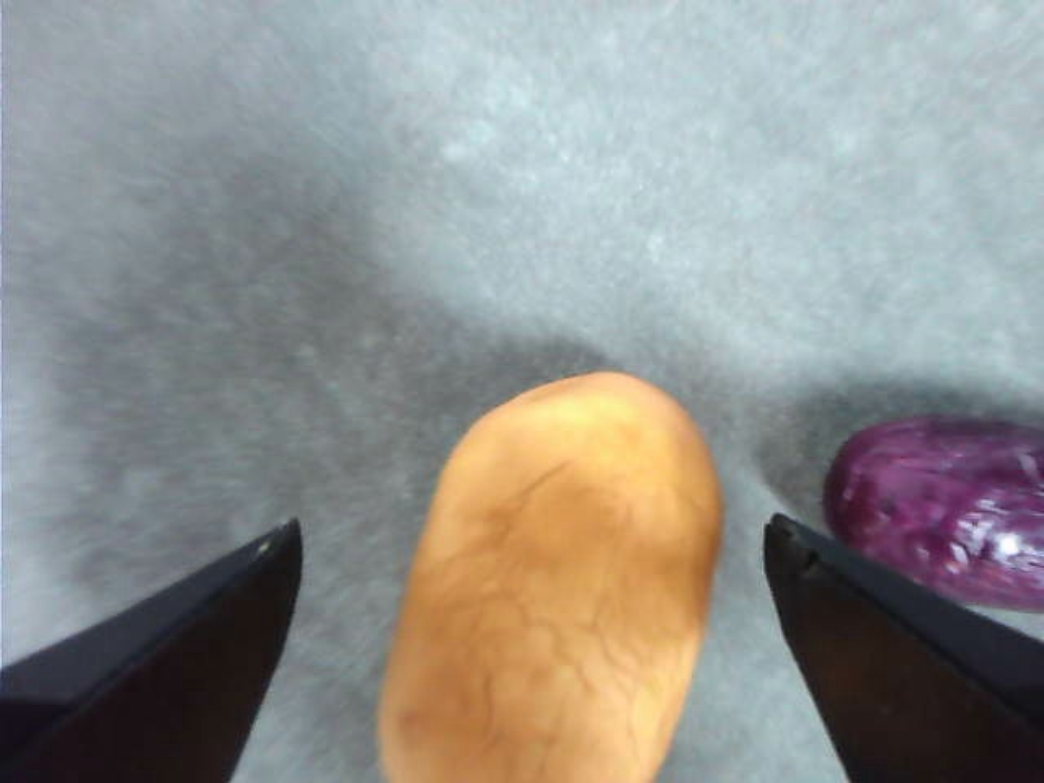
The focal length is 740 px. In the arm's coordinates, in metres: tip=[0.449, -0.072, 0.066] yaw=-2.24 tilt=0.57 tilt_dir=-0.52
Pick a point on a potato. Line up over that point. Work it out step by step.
Potato: at (555, 588)
Going straight down, the gripper lands at: (533, 542)
Error right in the picture: about 0.004 m
Error up in the picture: about -0.008 m
Picture right, in the arm's axes = (cos(yaw), sin(yaw)) = (cos(-2.24), sin(-2.24)) = (-0.620, -0.784)
Picture up, in the arm's axes = (-sin(yaw), cos(yaw)) = (0.784, -0.620)
Move = error right * picture right + error up * picture up = 0.004 * (-0.620, -0.784) + (-0.008) * (0.784, -0.620) = (-0.009, 0.002) m
Goal = tip + move = (0.449, -0.072) + (-0.009, 0.002) = (0.440, -0.070) m
Distance to move = sqrt((-0.009)^2 + 0.002^2) = 0.009 m
Lined up before the move (within 0.02 m)? 0.009 < 0.02, so yes
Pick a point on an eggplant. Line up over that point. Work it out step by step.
Eggplant: at (943, 508)
Going straight down, the gripper lands at: (533, 542)
Error right in the picture: about 0.078 m
Error up in the picture: about 0.006 m
Picture right, in the arm's axes = (cos(yaw), sin(yaw)) = (cos(-2.24), sin(-2.24)) = (-0.620, -0.784)
Picture up, in the arm's axes = (-sin(yaw), cos(yaw)) = (0.784, -0.620)
Move = error right * picture right + error up * picture up = 0.078 * (-0.620, -0.784) + 0.006 * (0.784, -0.620) = (-0.044, -0.065) m
Goal = tip + move = (0.449, -0.072) + (-0.044, -0.065) = (0.405, -0.137) m
Distance to move = sqrt((-0.044)^2 + (-0.065)^2) = 0.078 m
Lined up before the move (within 0.02 m)? 0.078 >= 0.02, so no
